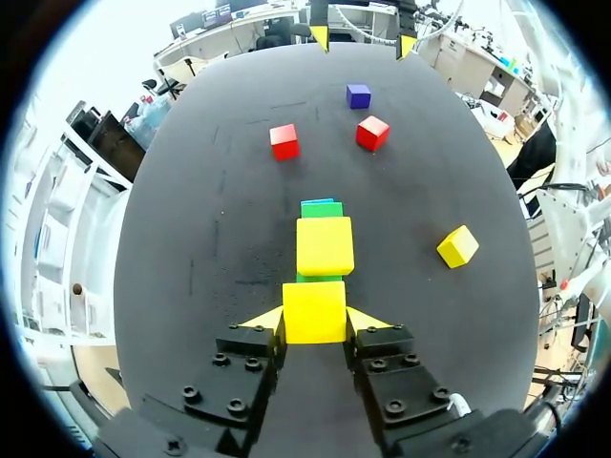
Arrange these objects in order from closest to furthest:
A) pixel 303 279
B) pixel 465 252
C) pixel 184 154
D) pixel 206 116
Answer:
pixel 303 279, pixel 465 252, pixel 184 154, pixel 206 116

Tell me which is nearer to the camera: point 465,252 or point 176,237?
point 465,252

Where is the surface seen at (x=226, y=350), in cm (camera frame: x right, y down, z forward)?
(-3.5, 4.7, 6.5)

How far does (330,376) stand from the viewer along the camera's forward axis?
0.514 feet

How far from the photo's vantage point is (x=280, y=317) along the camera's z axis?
0.09m

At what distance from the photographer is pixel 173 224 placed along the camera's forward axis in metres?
0.22

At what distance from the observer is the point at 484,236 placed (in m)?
0.19

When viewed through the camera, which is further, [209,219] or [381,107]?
[381,107]

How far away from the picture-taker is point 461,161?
0.23 metres

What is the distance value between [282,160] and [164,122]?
34.6cm

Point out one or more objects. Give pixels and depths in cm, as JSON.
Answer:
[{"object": "held yellow cube", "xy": [314, 311], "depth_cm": 10.0}]

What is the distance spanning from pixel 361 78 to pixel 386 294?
38.4 cm

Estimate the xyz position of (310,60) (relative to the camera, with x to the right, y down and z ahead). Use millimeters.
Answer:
(-10, -404, 339)

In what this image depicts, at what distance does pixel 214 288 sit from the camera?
0.619 ft

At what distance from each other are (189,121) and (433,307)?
0.48m

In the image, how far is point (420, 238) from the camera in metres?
0.20

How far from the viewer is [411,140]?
9.56 inches

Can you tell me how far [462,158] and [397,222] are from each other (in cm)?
17.5
